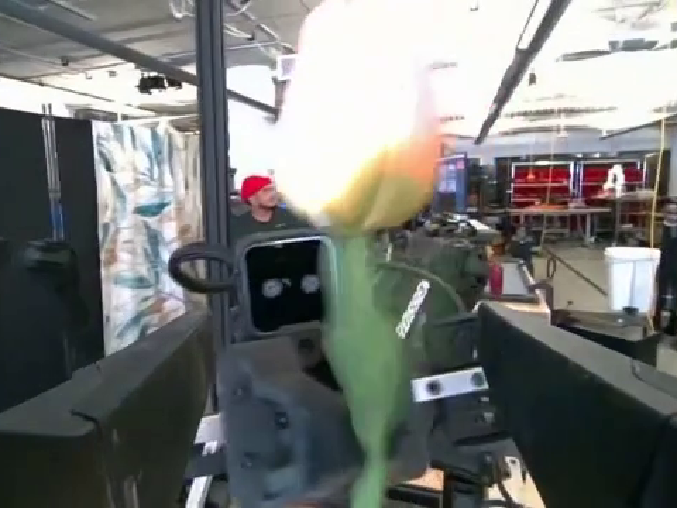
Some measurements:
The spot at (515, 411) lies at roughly 4 in from the camera.
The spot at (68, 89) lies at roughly 191 in from the camera.
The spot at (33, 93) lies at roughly 189 in from the camera.
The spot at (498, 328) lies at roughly 4 in from the camera.
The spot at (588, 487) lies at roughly 3 in from the camera.
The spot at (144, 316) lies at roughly 117 in from the camera.
